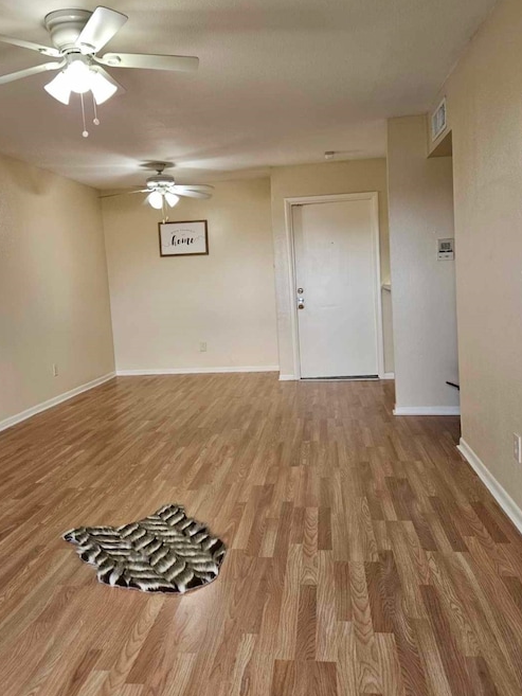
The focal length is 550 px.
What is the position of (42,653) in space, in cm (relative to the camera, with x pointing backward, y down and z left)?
(-174, 98, 70)

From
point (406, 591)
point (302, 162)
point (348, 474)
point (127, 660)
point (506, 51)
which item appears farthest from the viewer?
point (302, 162)

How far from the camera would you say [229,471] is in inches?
132

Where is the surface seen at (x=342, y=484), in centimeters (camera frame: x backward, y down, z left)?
(-303, 75, -45)

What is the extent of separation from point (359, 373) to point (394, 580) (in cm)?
413

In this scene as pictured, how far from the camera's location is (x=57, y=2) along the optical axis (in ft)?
7.38

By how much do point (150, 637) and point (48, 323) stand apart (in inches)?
166

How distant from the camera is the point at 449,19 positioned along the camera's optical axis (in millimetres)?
2645

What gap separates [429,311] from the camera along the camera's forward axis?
4419 millimetres

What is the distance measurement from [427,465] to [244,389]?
2.84m

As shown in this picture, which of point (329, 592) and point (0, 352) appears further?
point (0, 352)

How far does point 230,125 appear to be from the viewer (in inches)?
166

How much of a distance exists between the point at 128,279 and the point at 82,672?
579cm

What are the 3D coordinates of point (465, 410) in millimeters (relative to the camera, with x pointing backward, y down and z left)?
(-3424, 387, -1259)

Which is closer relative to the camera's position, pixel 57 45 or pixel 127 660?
pixel 127 660

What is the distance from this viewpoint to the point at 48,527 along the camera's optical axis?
2.69 metres

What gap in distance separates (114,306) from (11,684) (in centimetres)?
579

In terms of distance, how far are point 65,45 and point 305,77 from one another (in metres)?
1.45

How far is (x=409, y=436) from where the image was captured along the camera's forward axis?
3.85 m

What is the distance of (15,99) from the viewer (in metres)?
3.31

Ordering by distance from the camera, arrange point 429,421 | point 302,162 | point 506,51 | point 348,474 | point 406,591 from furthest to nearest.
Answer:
point 302,162 → point 429,421 → point 348,474 → point 506,51 → point 406,591

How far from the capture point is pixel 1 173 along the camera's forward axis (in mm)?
4699
